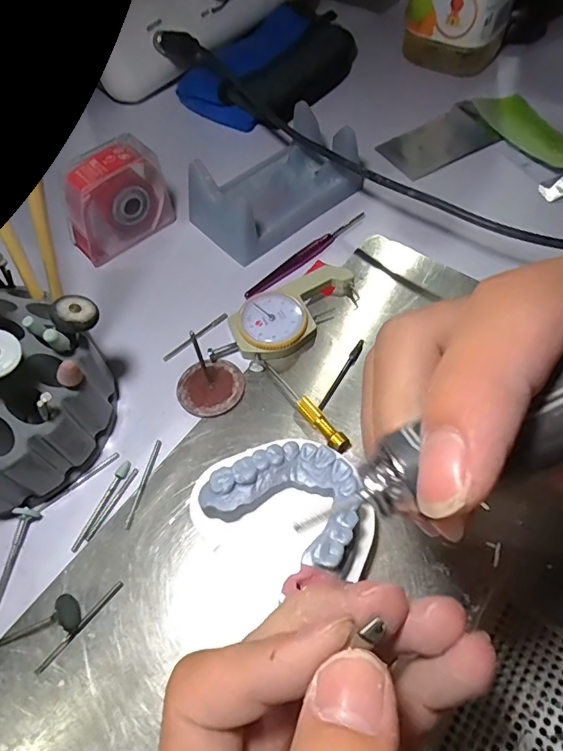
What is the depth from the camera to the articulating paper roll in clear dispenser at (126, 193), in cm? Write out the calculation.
Edge pixels: (68, 225), (161, 169)
Physical span across the view ~ 6.6 cm
Apparent span = sqrt((161 - 68)**2 + (225 - 169)**2) = 109 px
Focal length ~ 480 px
Depth = focal length * physical span / apparent span = 480 * 6.6 / 109 = 29.1 cm
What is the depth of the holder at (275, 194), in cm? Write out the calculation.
Edge pixels: (197, 229), (348, 127)
Physical span across the view ~ 11.7 cm
Apparent span = sqrt((348 - 197)**2 + (229 - 127)**2) = 182 px
Depth = focal length * physical span / apparent span = 480 * 11.7 / 182 = 30.9 cm
